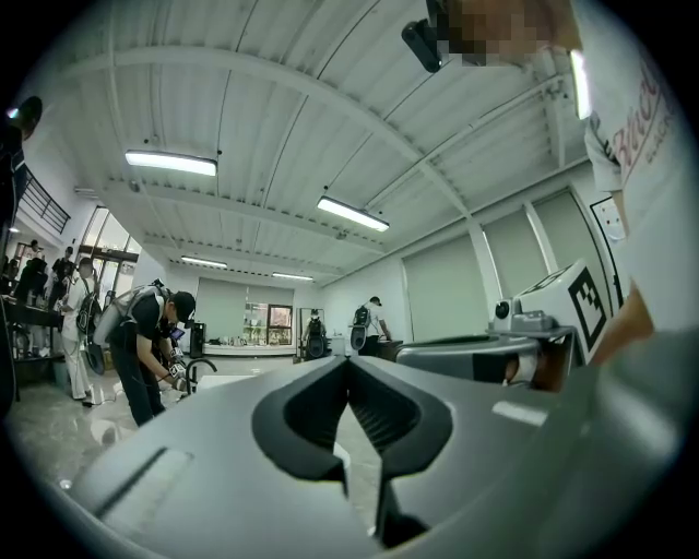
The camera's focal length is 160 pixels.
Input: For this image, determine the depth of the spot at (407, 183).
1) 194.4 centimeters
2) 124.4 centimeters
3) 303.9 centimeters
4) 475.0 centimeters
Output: 1) 194.4 centimeters
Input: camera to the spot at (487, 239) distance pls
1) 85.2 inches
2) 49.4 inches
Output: 1) 85.2 inches
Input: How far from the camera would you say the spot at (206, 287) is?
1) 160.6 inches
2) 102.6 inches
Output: 1) 160.6 inches
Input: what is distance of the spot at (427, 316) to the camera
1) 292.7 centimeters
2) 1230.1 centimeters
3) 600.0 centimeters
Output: 1) 292.7 centimeters
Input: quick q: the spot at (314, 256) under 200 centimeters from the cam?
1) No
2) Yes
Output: 1) No
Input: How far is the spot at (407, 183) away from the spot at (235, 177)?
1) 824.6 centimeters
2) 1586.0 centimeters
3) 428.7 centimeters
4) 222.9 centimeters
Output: 4) 222.9 centimeters
